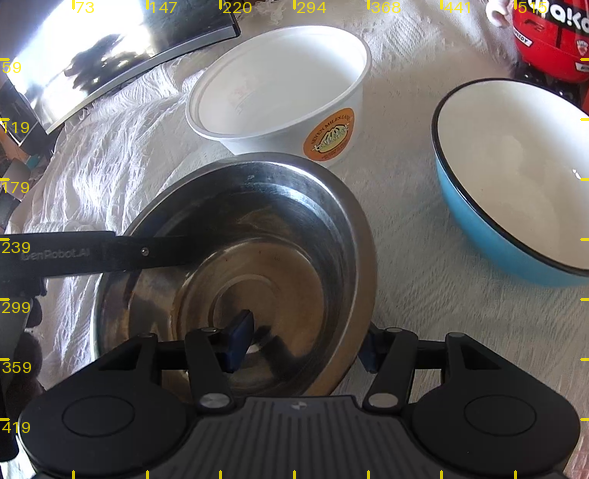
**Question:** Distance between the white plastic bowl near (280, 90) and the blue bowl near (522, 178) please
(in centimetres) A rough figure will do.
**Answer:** About 23 cm.

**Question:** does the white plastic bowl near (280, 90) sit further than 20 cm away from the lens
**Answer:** Yes.

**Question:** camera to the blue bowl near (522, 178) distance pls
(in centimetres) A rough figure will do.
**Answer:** About 17 cm.

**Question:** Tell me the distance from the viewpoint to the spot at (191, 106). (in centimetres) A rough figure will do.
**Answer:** About 20 cm.

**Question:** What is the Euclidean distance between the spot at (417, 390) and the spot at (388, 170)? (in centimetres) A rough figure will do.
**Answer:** About 16 cm.

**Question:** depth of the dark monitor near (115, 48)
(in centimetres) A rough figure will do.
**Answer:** About 30 cm.

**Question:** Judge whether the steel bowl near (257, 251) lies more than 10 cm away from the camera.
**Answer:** Yes.

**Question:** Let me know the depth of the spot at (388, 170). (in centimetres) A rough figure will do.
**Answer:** About 21 cm.

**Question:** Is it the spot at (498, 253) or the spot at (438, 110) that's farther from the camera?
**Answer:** The spot at (438, 110).

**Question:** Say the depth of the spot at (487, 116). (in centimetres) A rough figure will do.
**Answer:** About 14 cm.

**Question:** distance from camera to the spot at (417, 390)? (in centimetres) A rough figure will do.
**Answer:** About 12 cm.

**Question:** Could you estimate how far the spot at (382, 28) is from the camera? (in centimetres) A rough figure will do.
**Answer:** About 24 cm.

